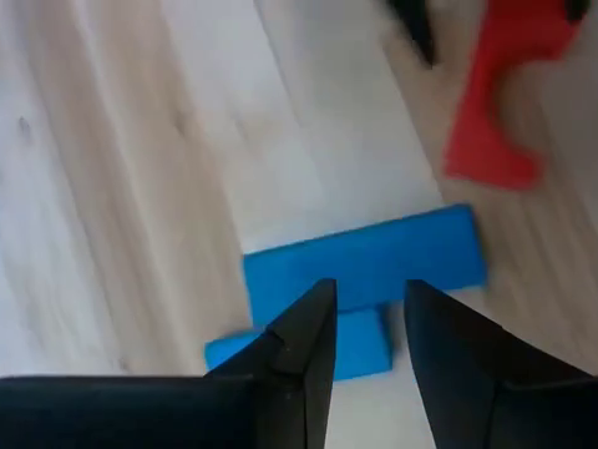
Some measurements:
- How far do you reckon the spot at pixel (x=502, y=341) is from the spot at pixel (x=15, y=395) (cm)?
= 6.7
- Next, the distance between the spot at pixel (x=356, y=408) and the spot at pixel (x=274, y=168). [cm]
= 10.6
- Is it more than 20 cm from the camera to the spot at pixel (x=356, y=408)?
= No
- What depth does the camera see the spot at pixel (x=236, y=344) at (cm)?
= 16.5
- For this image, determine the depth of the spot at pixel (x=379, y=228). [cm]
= 14.8
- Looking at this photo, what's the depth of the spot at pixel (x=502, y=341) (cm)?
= 6.6
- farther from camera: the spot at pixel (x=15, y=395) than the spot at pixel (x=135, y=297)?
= No
